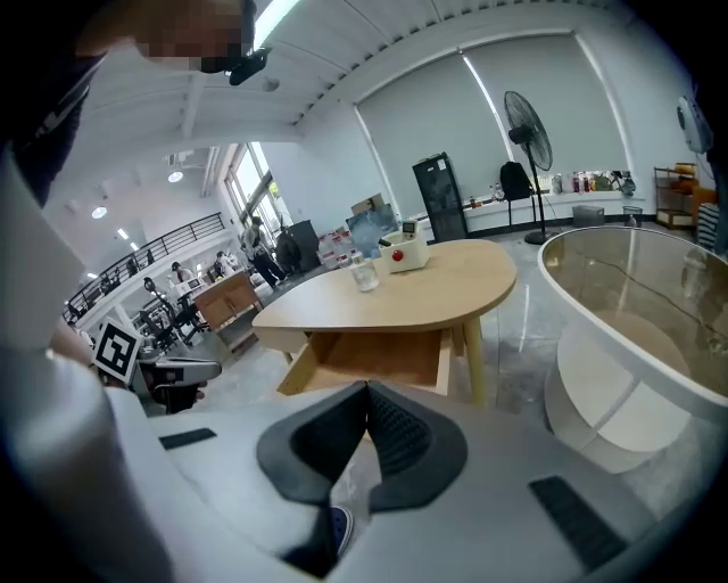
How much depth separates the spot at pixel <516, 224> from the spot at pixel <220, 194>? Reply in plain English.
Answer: The spot at pixel <220, 194> is 10.7 ft farther back.
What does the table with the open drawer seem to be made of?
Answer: It seems to be made of light-coloured wood.
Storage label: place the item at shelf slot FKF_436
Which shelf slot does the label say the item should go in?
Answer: The label says it should go in shelf slot FKF_436.
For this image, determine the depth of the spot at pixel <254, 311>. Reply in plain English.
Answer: 6.5 ft from the camera.
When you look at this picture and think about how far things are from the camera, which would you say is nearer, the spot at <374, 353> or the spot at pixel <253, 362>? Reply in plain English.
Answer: The spot at <374, 353> is closer.
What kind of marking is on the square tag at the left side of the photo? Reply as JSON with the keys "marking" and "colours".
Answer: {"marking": "blocky square marker pattern", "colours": ["black", "white"]}
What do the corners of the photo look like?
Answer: The corners are dark, with the scene fading to black around a rounded wide-angle view.
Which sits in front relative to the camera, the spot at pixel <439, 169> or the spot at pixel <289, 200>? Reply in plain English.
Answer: It looks like the spot at pixel <439, 169> is nearer.
